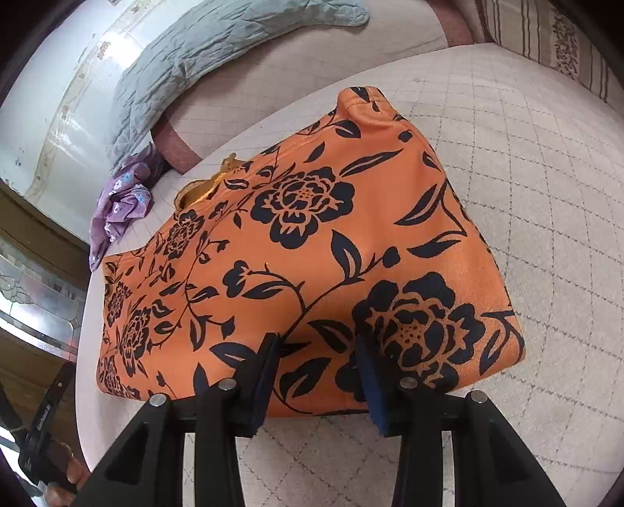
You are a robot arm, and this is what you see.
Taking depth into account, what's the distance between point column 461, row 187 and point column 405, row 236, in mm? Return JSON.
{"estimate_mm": 65}
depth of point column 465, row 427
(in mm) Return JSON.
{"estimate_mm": 53}
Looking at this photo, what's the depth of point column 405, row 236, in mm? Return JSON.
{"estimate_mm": 108}
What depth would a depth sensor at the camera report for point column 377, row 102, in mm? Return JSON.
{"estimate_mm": 149}
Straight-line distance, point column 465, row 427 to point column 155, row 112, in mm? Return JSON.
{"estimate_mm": 545}
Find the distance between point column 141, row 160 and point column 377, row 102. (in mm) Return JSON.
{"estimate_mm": 516}
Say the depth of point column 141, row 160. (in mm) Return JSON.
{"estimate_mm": 394}
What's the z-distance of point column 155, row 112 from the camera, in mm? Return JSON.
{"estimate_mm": 297}
